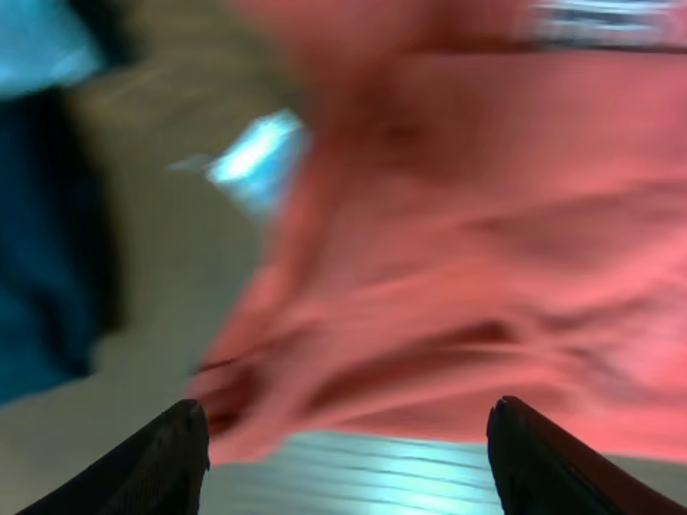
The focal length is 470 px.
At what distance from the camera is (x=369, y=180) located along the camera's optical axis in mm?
183

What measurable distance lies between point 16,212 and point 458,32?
0.173 m

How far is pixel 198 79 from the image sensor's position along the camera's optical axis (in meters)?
0.186

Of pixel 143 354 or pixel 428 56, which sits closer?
pixel 428 56

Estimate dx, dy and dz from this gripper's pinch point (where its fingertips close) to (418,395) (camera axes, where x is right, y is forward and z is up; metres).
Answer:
(0.031, 0.096, -0.023)

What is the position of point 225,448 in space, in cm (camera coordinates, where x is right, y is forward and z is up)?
(-5.1, 20.1, -8.3)

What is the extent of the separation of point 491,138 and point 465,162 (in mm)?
13

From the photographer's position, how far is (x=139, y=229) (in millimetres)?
195

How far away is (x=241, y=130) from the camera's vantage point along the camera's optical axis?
0.187m

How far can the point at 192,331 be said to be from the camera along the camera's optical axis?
19.8 centimetres

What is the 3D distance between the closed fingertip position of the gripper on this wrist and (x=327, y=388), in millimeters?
101

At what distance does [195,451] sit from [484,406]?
134 millimetres

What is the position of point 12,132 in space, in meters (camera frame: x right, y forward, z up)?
(-0.115, 0.162, 0.044)

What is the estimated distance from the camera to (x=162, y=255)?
7.71 inches

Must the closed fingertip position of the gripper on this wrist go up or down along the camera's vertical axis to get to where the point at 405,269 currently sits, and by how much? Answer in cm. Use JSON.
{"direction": "up", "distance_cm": 2.9}

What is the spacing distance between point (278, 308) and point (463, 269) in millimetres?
75

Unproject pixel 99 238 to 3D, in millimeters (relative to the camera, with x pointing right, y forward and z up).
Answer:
(-98, 186, 8)

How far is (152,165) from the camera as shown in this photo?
0.629 ft

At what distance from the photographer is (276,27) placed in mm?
181

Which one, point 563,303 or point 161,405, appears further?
point 161,405

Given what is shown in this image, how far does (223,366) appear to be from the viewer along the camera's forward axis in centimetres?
19.8

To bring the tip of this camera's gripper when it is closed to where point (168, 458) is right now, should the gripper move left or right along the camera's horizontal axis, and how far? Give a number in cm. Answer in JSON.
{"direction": "left", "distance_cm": 2.9}

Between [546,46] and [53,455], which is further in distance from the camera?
[53,455]

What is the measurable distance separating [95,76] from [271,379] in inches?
5.68
